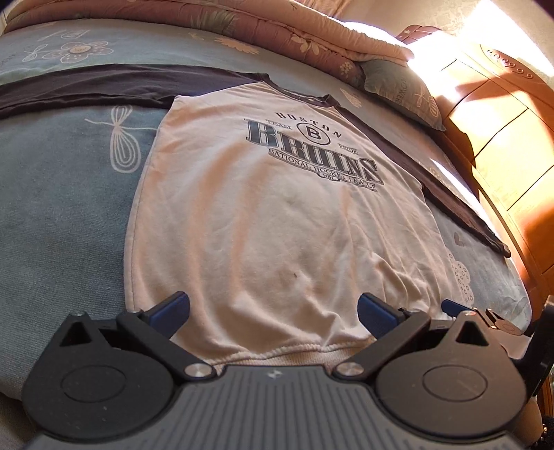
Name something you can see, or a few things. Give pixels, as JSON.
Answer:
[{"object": "wooden headboard", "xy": [502, 144]}]

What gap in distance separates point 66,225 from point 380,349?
214 mm

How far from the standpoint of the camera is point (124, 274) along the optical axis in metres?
0.15

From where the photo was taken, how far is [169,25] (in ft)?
2.08

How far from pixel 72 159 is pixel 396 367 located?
284 millimetres

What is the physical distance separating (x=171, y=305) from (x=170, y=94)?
1.076 ft

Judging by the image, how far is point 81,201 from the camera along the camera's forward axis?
0.554 ft

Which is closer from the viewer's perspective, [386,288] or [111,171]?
[111,171]

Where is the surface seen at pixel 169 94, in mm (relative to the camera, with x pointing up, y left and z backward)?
(204, 152, -314)

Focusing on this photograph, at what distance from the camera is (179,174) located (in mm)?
225

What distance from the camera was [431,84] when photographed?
98.2 cm

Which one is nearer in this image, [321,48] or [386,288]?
[386,288]

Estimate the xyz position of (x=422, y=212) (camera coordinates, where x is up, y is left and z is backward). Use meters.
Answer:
(0.038, -0.258, -0.396)

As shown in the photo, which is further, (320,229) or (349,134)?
(349,134)

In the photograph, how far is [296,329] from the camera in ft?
0.59

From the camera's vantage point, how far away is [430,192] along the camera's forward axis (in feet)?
1.47

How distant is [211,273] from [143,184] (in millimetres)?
96

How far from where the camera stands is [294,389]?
0.05 meters
